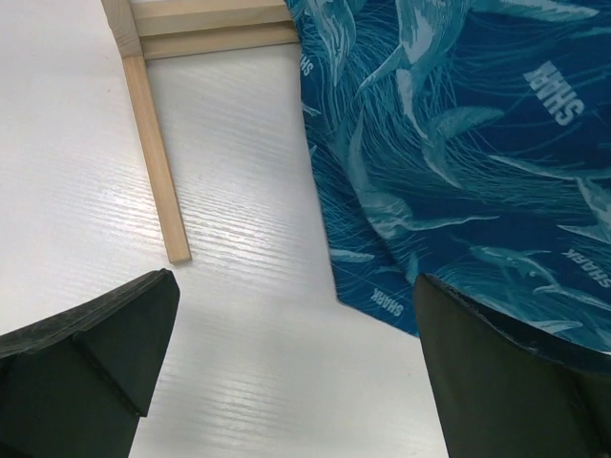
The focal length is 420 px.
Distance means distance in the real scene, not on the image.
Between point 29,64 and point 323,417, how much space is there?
29.1 centimetres

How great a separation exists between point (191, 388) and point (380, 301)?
0.14 m

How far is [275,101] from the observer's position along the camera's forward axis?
0.29m

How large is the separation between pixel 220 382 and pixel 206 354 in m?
0.02

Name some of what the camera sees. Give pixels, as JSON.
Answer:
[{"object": "teal hem", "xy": [516, 143]}]

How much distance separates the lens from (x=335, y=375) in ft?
0.91

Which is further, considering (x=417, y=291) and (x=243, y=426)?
(x=243, y=426)

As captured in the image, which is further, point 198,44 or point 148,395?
point 198,44

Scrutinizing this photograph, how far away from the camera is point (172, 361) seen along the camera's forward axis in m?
0.25

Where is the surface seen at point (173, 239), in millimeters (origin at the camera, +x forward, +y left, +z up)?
(247, 79, -6)

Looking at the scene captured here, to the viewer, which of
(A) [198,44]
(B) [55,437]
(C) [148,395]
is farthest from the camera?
(A) [198,44]

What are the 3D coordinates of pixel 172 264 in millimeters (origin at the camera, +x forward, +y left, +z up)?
(256, 82, -22)

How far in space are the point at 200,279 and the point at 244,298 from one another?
31 millimetres

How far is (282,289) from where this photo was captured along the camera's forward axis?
276 millimetres

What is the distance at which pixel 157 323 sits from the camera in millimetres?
130

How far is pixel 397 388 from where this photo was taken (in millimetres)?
288

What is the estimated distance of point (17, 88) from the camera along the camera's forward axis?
0.25 metres

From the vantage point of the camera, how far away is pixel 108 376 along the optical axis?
100 millimetres
